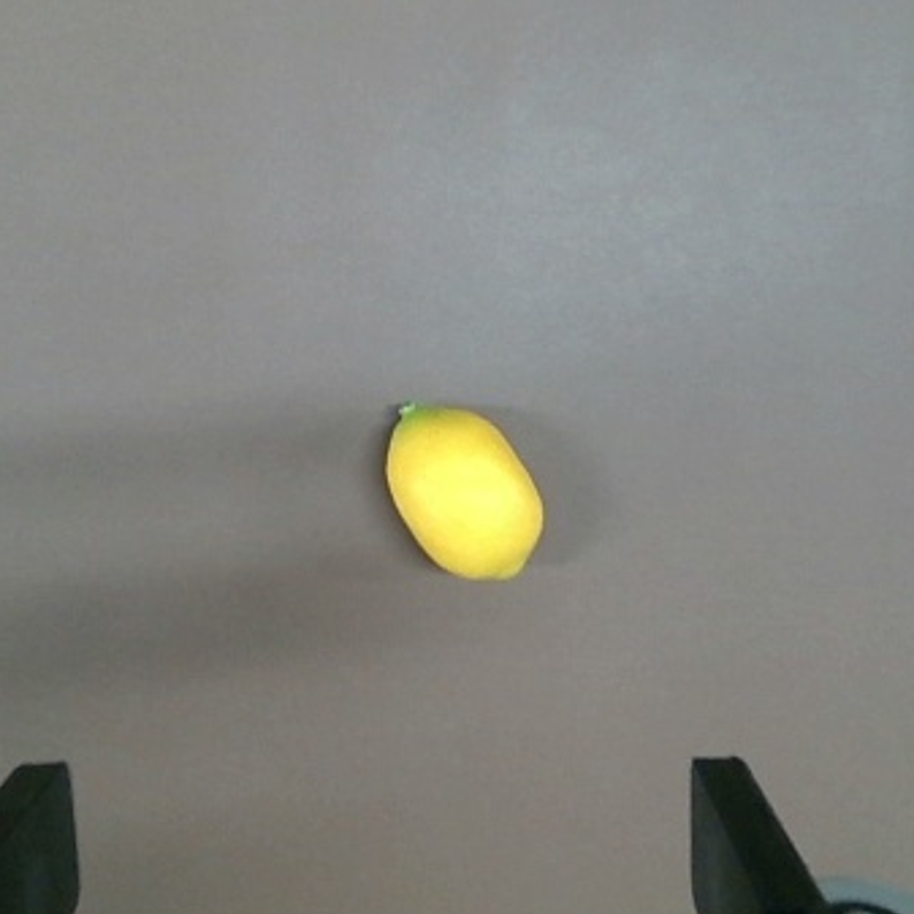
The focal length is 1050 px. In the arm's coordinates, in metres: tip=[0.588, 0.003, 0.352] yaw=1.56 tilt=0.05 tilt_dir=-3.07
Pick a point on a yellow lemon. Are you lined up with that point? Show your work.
Yellow lemon: at (462, 489)
Where the gripper would land: (427, 473)
Error right in the image ≈ 0.016 m
Error up in the image ≈ -0.007 m
Image right, in the arm's axes = (cos(yaw), sin(yaw)) = (cos(1.56), sin(1.56)) = (0.011, 1.000)
Image up, in the arm's axes = (-sin(yaw), cos(yaw)) = (-1.000, 0.011)
Move = error right × image right + error up × image up = 0.016 × (0.011, 1.000) + (-0.007) × (-1.000, 0.011) = (0.007, 0.016) m
New position = tip + move = (0.588, 0.003) + (0.007, 0.016) = (0.595, 0.019) m
Length of the move = √(0.007² + 0.016²) = 0.017 m
Lined up (within 0.02 m)? 0.017 < 0.02, so yes
